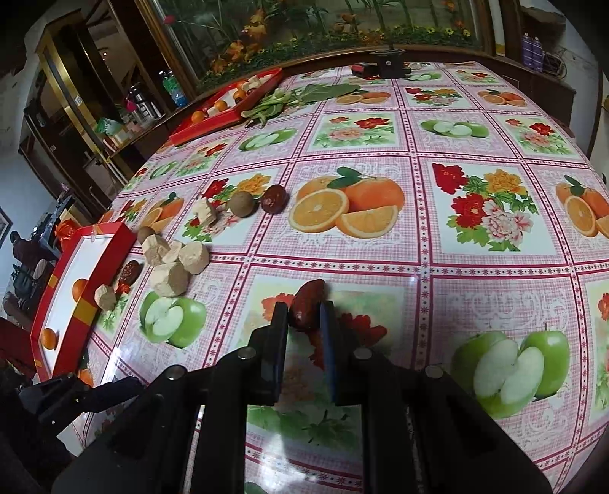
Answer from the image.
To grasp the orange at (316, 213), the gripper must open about 4.9cm.
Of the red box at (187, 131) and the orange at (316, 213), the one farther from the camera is the red box.
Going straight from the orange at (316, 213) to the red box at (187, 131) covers 40.2cm.
